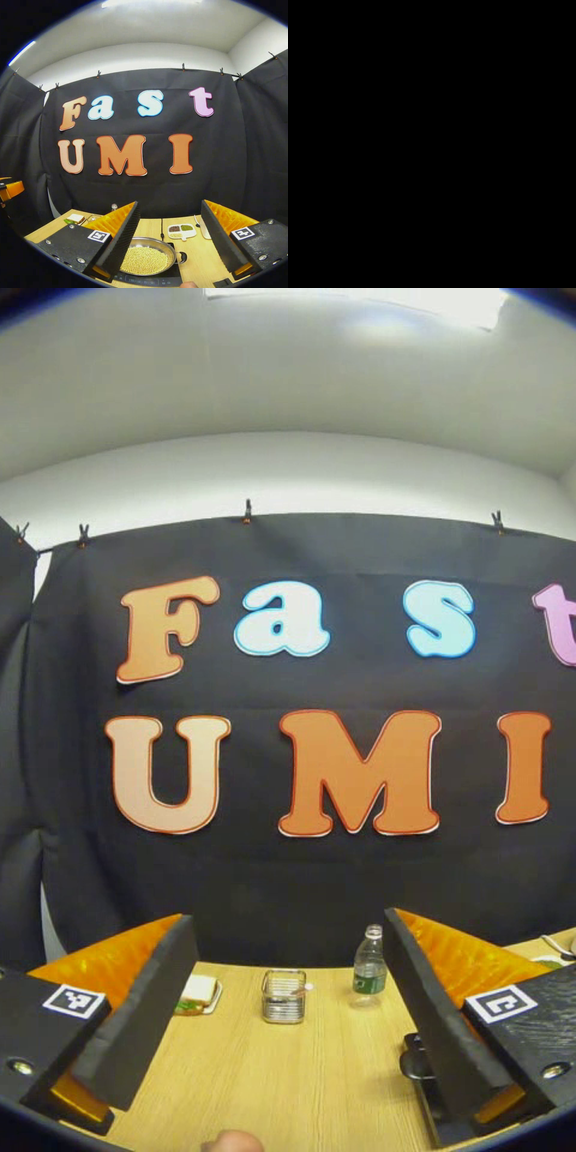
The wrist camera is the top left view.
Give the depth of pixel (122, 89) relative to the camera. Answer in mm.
About 985 mm.

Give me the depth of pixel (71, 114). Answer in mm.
Approximately 984 mm.

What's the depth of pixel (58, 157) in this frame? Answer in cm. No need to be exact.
It's roughly 94 cm from the lens.

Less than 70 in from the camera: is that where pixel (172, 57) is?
Yes.

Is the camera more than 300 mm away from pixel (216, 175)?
Yes.

